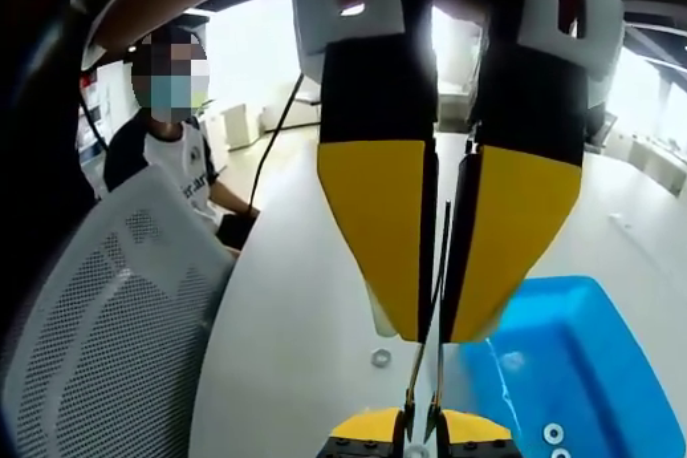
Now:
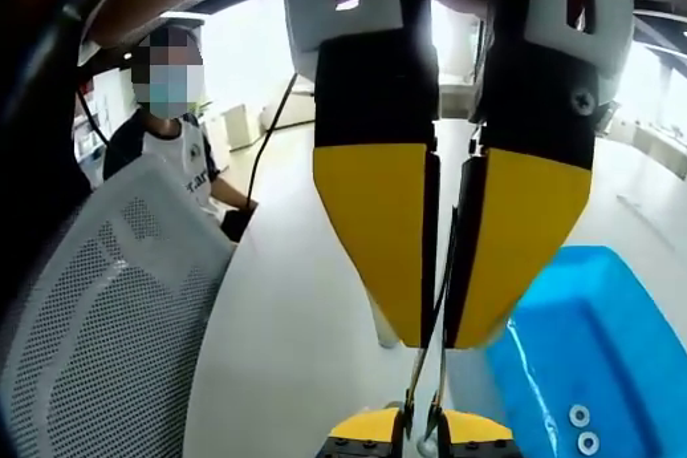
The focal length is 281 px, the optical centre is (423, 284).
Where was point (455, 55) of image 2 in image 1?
[455, 63]
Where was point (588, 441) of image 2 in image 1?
[560, 457]
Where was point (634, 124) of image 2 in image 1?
[632, 137]
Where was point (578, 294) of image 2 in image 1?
[558, 318]
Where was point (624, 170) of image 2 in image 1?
[617, 189]
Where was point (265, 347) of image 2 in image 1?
[266, 359]
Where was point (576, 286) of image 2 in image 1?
[557, 311]
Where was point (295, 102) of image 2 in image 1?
[298, 107]
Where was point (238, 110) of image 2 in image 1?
[238, 110]
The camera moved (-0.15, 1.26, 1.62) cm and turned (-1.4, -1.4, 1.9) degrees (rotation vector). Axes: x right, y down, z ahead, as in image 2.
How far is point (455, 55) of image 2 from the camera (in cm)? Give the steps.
In image 1: (455, 63)
Lens distortion: too large to triangulate
Depth by eye ≈ 256.3 cm
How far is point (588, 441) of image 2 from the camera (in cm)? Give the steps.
In image 1: (560, 457)
Lens distortion: too large to triangulate
Depth by eye ≈ 12.9 cm
